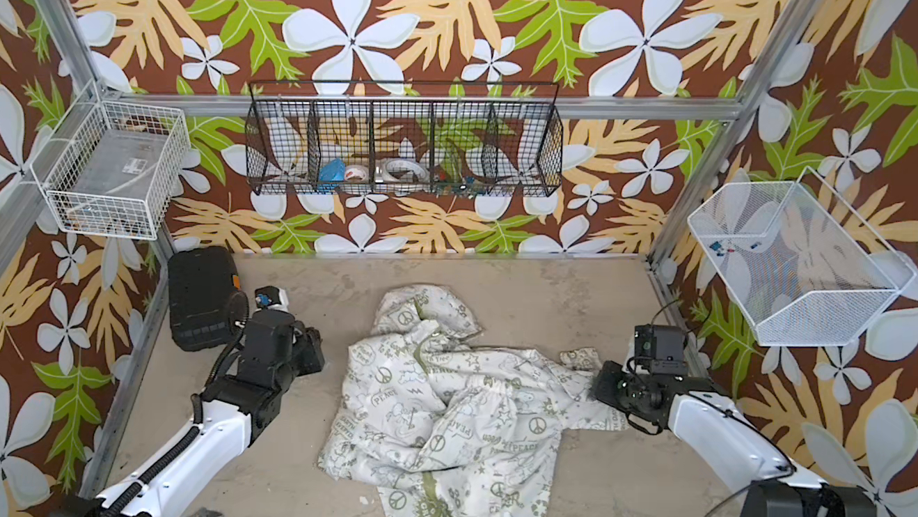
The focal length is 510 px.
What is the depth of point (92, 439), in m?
0.962
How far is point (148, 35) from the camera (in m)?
0.869
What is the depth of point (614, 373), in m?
0.823
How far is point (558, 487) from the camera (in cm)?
87.4
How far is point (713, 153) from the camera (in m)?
1.032
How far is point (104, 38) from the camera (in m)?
0.876
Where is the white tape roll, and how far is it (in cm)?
(420, 171), 99.2 cm
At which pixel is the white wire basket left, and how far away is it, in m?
(111, 164), 0.877 m
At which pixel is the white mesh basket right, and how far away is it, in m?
(800, 268), 0.833 m
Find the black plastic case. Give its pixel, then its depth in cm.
(205, 302), 106.5 cm
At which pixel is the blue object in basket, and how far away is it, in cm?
(333, 170), 94.5 cm
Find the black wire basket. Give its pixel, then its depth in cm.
(375, 136), 99.1 cm
